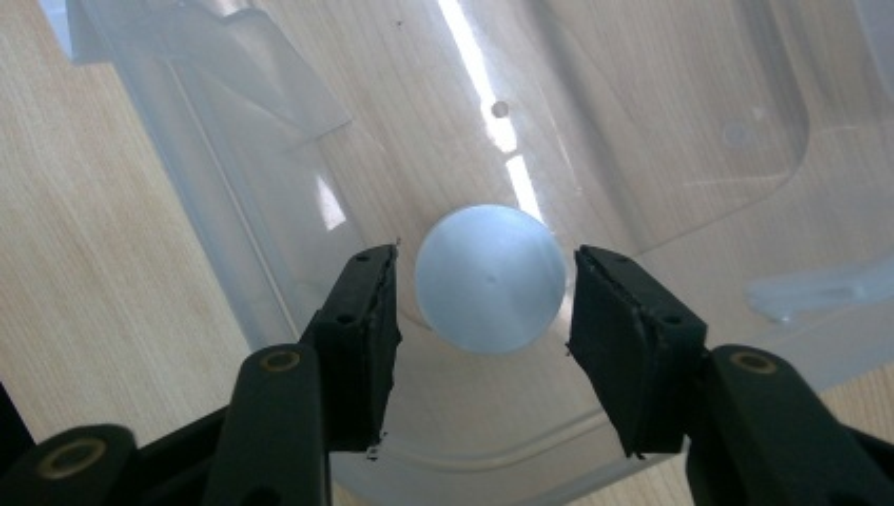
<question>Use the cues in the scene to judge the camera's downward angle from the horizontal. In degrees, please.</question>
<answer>85°</answer>
